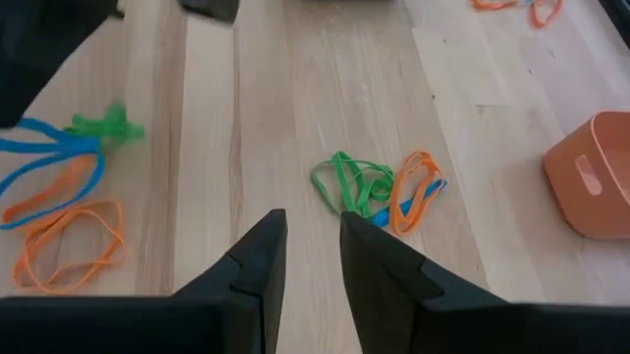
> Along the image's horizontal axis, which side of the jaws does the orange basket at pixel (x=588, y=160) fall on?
right
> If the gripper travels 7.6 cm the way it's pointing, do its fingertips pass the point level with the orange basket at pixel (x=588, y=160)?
no
